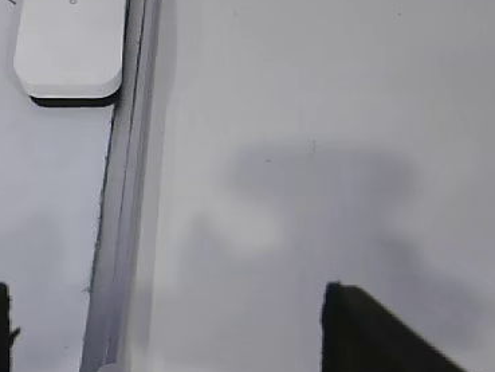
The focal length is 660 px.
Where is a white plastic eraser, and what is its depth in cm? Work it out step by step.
Pixel: (69, 49)
Endpoints: (20, 19), (123, 26)
Size in pixels = sqrt((123 - 20)^2 + (26 - 19)^2) = 103 px
Actual size ≈ 6.0 cm
Depth = focal length * actual size / size in pixels = 660 * 6.0 / 103 = 38.4 cm
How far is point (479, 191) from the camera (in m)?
0.366
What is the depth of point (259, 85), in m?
0.409
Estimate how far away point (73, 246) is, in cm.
33.3
